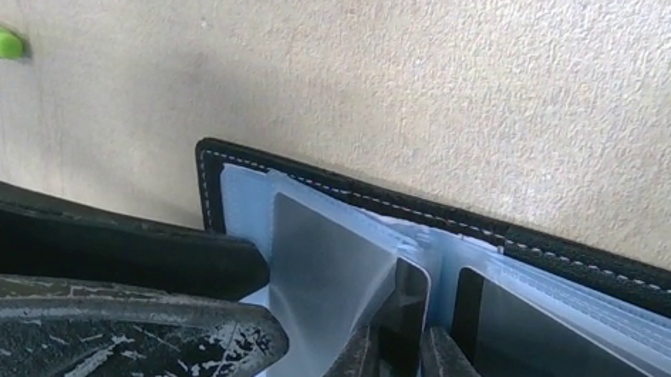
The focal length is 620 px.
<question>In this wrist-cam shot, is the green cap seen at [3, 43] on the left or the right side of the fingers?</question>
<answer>left</answer>
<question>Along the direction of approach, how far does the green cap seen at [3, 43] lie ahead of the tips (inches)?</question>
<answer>4.6 inches</answer>
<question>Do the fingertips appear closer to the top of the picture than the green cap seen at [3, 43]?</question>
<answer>no</answer>
